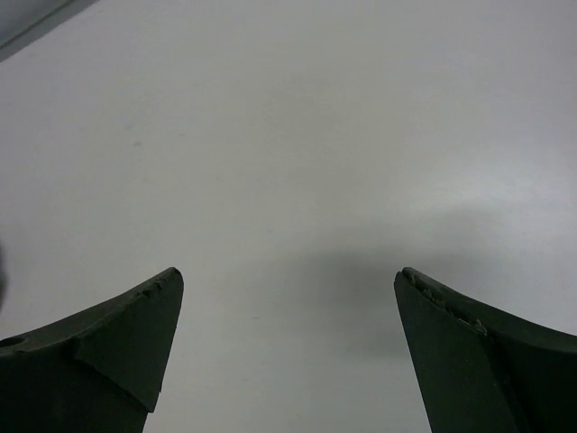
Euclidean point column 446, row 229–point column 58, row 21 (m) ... 0.616
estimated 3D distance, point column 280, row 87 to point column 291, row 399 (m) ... 0.301
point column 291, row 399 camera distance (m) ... 0.335
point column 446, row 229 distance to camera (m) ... 0.284
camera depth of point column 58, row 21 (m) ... 0.527
